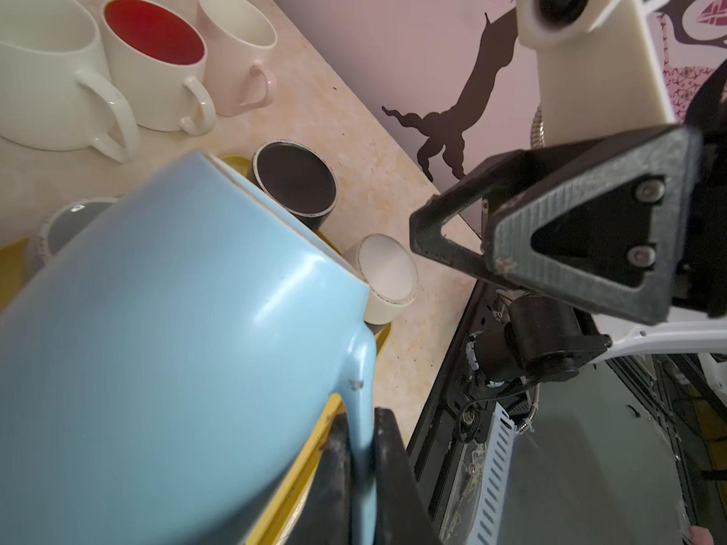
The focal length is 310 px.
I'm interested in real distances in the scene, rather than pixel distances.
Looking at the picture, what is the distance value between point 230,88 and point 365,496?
1.296 ft

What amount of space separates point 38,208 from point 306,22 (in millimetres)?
626

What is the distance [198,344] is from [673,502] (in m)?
0.80

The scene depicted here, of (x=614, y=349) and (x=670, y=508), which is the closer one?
(x=614, y=349)

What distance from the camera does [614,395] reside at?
0.58 metres

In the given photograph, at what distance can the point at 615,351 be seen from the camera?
31.5 centimetres

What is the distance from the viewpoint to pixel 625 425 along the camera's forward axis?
559mm

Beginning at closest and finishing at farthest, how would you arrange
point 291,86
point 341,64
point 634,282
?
point 634,282 < point 291,86 < point 341,64

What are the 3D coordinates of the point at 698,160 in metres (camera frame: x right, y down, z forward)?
(0.118, -0.037, 0.108)

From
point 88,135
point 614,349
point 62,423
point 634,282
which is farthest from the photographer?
point 614,349

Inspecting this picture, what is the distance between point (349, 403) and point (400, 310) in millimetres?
189

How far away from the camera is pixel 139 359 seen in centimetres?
5.0

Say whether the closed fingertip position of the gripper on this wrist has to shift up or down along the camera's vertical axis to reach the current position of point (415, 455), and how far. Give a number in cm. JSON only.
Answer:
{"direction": "down", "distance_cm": 13.1}

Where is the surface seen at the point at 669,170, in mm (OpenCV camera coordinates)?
(101, -32, 102)

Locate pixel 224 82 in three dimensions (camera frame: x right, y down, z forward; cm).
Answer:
(-15.8, -20.2, 33.5)

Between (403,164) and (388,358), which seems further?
(403,164)

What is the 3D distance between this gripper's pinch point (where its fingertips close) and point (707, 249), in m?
0.14

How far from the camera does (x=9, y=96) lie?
20.8cm

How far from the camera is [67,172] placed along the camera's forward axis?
253 mm

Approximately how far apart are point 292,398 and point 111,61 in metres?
0.35

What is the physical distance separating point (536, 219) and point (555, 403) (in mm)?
493

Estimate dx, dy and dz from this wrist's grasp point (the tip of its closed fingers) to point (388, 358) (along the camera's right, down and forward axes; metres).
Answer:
(0.031, 0.046, 0.266)

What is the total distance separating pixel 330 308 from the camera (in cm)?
6.6

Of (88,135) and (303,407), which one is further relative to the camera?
(88,135)

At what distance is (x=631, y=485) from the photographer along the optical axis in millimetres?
487

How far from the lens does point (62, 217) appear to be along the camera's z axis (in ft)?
0.49

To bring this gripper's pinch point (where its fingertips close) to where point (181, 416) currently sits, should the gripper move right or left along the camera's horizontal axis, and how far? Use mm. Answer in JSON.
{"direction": "left", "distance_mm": 30}
